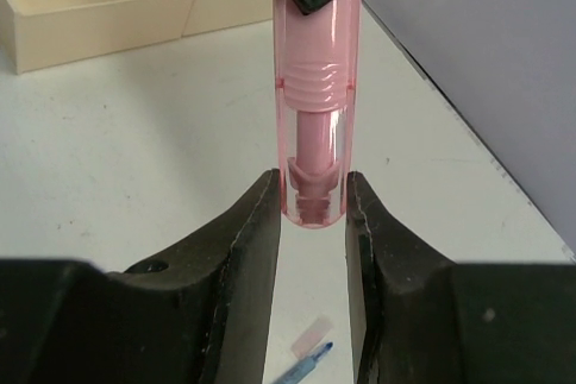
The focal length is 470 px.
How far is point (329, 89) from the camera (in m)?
0.14
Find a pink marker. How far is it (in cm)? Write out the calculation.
Position in the image: (315, 45)
Edge pixels: (276, 91), (354, 91)
Span in the image = 354 - 276 = 78 px
Real span ~ 2.3 cm
Depth = focal length * real span / span in the image = 470 * 2.3 / 78 = 13.9 cm
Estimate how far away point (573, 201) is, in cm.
63.1
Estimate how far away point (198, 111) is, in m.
0.47
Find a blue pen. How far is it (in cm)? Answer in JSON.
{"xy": [302, 367], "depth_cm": 36.7}
